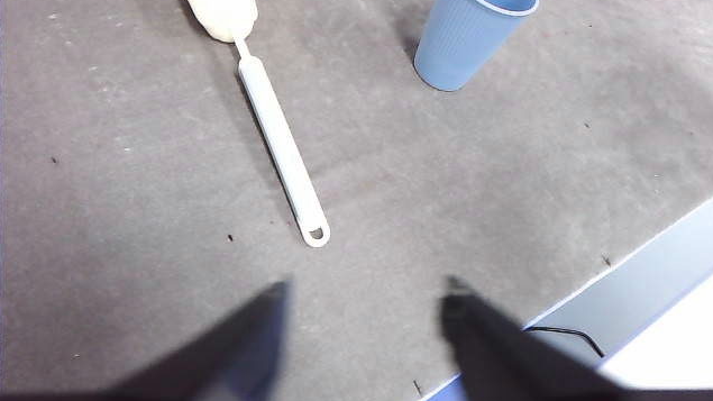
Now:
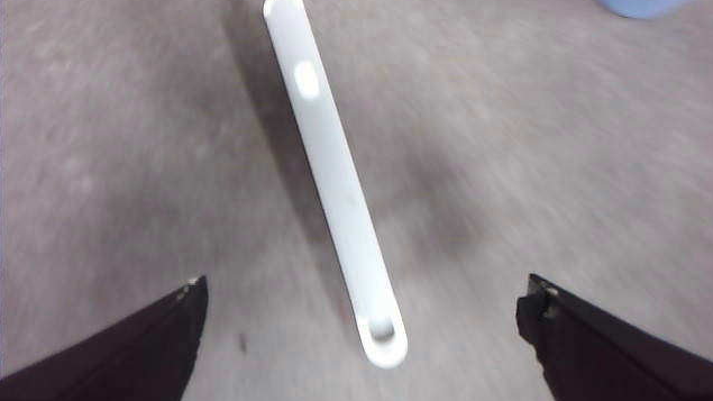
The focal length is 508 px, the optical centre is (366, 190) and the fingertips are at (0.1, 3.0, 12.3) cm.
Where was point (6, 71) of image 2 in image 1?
[73, 89]
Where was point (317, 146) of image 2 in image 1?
[273, 133]
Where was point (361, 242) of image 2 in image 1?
[302, 183]
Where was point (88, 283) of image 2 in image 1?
[131, 200]
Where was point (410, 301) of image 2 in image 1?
[331, 218]
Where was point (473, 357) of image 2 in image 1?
[367, 247]
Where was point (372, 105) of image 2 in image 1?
[301, 122]
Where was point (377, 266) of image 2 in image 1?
[312, 196]
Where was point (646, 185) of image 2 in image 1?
[457, 168]
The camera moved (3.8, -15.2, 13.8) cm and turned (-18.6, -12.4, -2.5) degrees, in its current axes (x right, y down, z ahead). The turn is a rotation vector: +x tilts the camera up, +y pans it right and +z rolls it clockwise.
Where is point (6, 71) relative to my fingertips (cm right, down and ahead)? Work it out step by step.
Same point in image 1: (73, 89)
Lens distortion: small
With the camera's turn undone = (73, 89) rotated by (18.6, 12.4, 2.5) degrees = (188, -93)
Disparity in x = 188 - 6 = 182 px
Pixels from centre = 188 - 366 = -178 px
Depth = (focal length × move right - pixels from centre × move ahead) / disparity = (508 × 3.8 - (-178) × 13.8) / 182 = (1930.4 - (-2456.4)) / 182 = 4386.8 / 182 = 24.1 cm
Right of the camera = (x - centre x) × depth / focal length = (6 - 366) × 24.1 / 508 = -17.1 cm
Down from the camera = (y - centre y) × depth / focal length = (71 - 190) × 24.1 / 508 = -5.6 cm
Offset = (right, down, depth) - fingertips = (-17.1, -5.6, 24.1) - (0.1, 3.0, 12.3) = (-17.2, -8.6, 11.8) cm
If I closed now, would that point be between the fingertips? no
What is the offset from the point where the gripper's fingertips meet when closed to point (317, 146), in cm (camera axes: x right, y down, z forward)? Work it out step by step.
Same point in image 1: (273, 133)
Lens distortion: small
With the camera's turn undone = (273, 133) rotated by (18.6, 12.4, 2.5) degrees = (388, -47)
Disparity in y = -47 - 146 = -193 px
Pixels from centre = -47 - 190 = -237 px
Depth = (focal length × move down - pixels from centre × move ahead) / disparity = (508 × (-15.2) - (-237) × 13.8) / (-193) = (-7721.6 - (-3270.6)) / (-193) = -4451 / (-193) = 23.1 cm
Right of the camera = (x - centre x) × depth / focal length = (317 - 366) × 23.1 / 508 = -2.2 cm
Down from the camera = (y - centre y) × depth / focal length = (146 - 190) × 23.1 / 508 = -2.0 cm
Offset = (right, down, depth) - fingertips = (-2.2, -2.0, 23.1) - (0.1, 3.0, 12.3) = (-2.3, -5.0, 10.8) cm
If I closed now, would that point be between the fingertips? no
